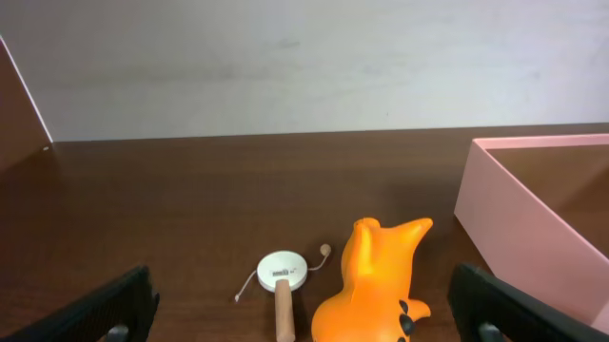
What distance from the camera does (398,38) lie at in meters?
0.536

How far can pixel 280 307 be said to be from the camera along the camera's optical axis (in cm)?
26.4

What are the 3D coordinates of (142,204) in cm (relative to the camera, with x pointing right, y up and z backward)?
(-23.1, -4.6, -43.5)

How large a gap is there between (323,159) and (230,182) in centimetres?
15.8

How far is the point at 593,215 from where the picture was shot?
365 millimetres

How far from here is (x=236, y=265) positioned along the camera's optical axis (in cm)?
32.7

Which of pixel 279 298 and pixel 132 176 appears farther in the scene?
pixel 132 176

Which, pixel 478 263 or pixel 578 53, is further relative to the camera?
pixel 578 53

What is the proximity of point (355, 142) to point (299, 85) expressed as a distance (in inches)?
5.91

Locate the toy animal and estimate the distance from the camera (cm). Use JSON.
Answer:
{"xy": [375, 275], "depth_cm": 23.3}

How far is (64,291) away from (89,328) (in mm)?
323

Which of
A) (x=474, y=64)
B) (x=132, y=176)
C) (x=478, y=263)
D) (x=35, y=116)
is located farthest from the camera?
(x=35, y=116)

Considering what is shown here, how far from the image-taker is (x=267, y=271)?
30.6cm

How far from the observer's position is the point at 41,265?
34.1cm

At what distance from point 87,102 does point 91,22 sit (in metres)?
0.154

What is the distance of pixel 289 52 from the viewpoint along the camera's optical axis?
0.553m

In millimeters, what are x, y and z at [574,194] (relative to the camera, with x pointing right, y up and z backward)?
(319, -26, -362)

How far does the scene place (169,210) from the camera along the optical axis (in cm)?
42.1
